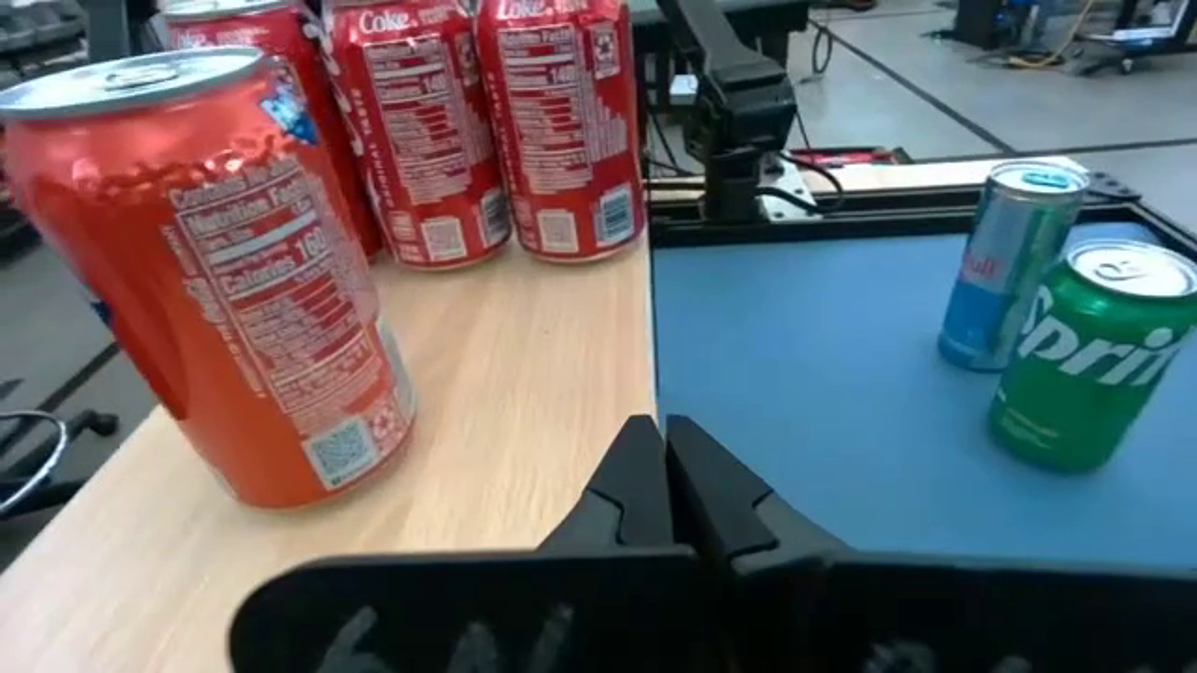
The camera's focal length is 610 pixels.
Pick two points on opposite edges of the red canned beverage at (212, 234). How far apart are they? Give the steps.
Actual size ≈ 12.1 cm
Edge pixels: (99, 64), (371, 472)
Size in the image = √((371 - 99)² + (472 - 64)²) = 490 px
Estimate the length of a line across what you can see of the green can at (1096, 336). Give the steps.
Actual size ≈ 12.9 cm
Edge pixels: (1023, 456), (1153, 246)
Size in the image = √((1153 - 1023)² + (456 - 246)²) = 247 px
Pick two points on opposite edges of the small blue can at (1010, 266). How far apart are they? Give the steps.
Actual size ≈ 13.9 cm
Edge pixels: (978, 369), (1043, 162)
Size in the image = √((1043 - 978)² + (369 - 162)²) = 217 px
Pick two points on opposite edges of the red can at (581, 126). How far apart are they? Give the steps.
Actual size ≈ 5.9 cm
Edge pixels: (496, 133), (634, 122)
Size in the image = √((634 - 496)² + (133 - 122)²) = 138 px
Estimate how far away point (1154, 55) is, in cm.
374.2
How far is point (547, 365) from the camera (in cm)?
23.5
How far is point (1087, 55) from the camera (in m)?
3.898
